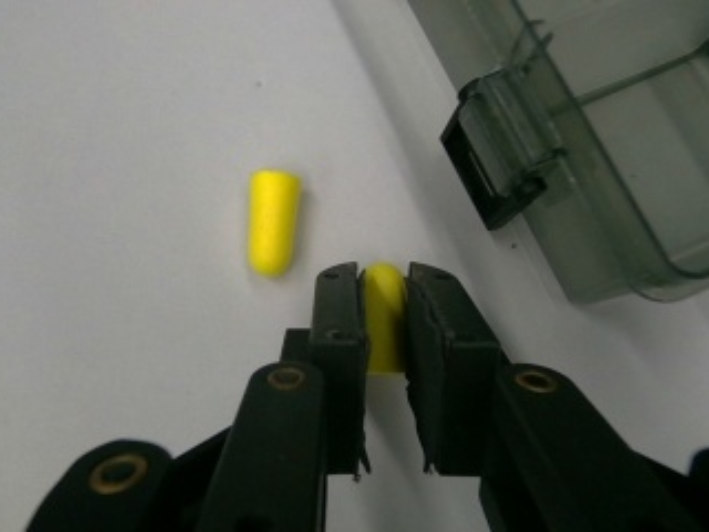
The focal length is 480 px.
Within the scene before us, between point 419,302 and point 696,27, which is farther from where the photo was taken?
point 696,27

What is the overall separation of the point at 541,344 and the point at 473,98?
0.193ft

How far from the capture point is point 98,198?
0.409 feet

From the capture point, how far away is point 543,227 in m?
0.11

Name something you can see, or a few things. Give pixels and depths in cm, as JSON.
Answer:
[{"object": "yellow earplug", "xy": [382, 318], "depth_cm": 8.9}]

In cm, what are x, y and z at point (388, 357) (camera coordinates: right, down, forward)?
(0.6, 1.7, 8.7)

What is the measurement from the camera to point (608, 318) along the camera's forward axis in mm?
117

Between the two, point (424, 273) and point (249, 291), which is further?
point (249, 291)

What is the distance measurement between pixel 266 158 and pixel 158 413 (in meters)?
0.07

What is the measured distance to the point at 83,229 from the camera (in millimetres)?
123

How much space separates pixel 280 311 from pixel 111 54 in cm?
8.9

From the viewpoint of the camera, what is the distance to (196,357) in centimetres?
11.5

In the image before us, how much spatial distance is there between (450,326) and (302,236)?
0.195ft

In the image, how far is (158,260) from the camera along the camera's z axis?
121 millimetres

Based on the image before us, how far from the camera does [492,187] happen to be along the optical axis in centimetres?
10.6

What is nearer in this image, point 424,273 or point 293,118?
point 424,273

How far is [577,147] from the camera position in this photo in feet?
0.28

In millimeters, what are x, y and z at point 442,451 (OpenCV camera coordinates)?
(13, 27, 71)
